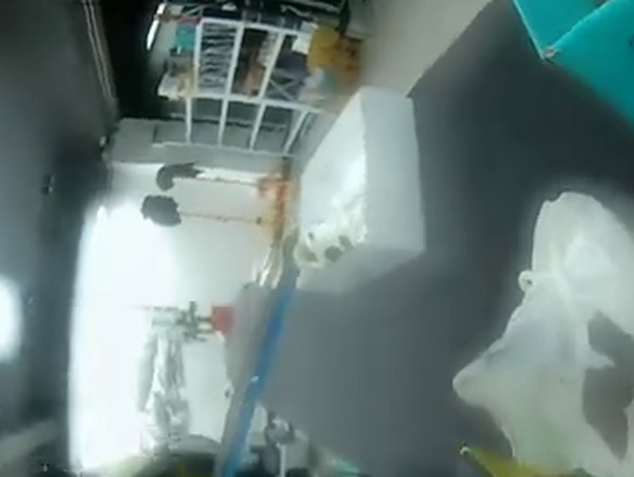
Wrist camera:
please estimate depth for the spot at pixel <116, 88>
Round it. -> The distance between the lens and the spot at pixel <116, 88> is 16 ft.
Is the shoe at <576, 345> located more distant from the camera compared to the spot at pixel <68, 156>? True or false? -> false
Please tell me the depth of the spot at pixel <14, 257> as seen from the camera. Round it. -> The distance between the camera and the spot at pixel <14, 257> comes out to 11 ft.
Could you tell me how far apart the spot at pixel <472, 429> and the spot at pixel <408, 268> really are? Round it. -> The distance of the spot at pixel <472, 429> from the spot at pixel <408, 268> is about 1 ft.
